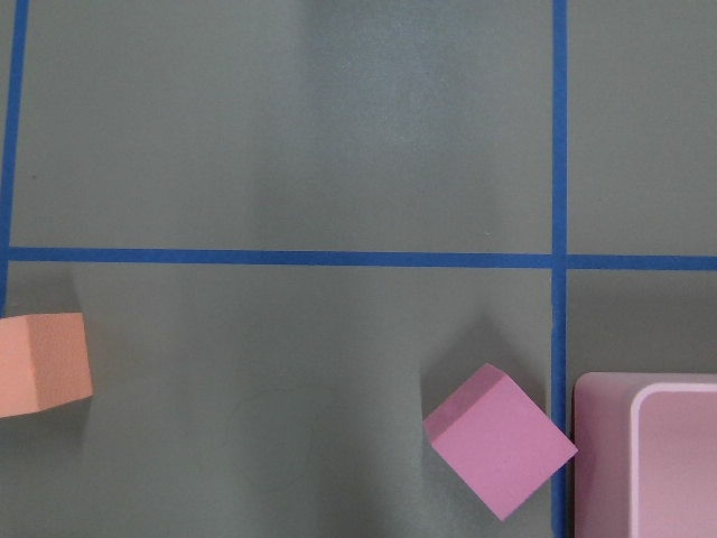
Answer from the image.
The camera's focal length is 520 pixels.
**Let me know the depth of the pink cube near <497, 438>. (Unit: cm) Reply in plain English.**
Around 29.6 centimetres.

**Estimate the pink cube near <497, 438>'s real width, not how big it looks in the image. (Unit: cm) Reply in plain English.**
Roughly 7.8 centimetres.

